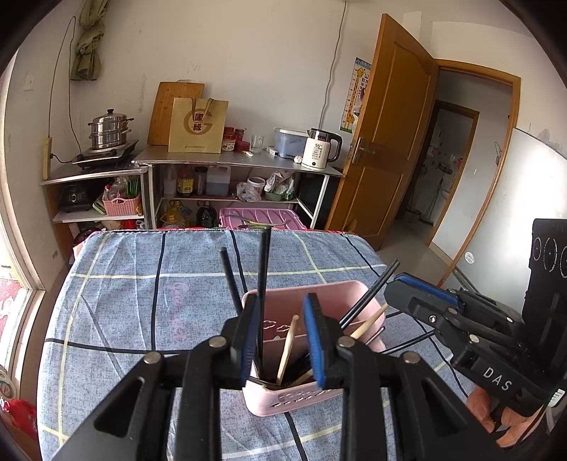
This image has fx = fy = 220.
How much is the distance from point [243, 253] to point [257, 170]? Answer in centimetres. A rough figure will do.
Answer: Taking depth into account, point [243, 253] and point [257, 170] are 119 centimetres apart.
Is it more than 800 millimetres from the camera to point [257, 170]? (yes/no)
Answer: Yes
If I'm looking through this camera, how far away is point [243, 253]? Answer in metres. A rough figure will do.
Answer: The distance between the lens and point [243, 253] is 0.46 metres.
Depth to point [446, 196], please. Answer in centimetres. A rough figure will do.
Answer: The estimated depth of point [446, 196] from the camera is 290 centimetres.
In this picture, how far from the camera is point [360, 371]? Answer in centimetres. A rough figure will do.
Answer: In this image, the depth of point [360, 371] is roughly 6 centimetres.
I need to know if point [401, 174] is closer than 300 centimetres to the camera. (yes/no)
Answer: Yes
